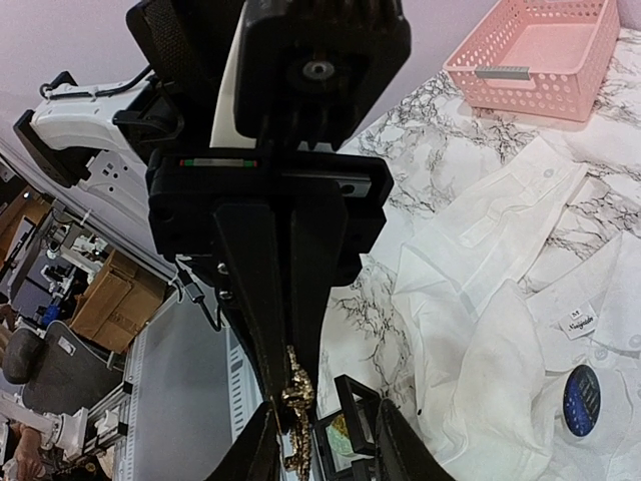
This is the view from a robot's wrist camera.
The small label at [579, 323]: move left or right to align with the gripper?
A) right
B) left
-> B
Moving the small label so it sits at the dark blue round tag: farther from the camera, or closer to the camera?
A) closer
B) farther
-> A
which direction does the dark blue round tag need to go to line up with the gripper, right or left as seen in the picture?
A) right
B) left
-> B
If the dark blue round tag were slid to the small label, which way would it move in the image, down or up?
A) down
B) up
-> B
